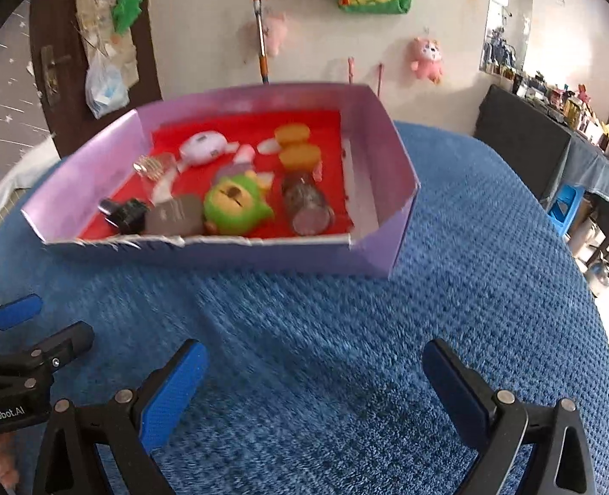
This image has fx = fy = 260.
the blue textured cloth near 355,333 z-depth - 132 mm
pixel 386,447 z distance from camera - 89 mm
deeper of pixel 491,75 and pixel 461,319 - pixel 491,75
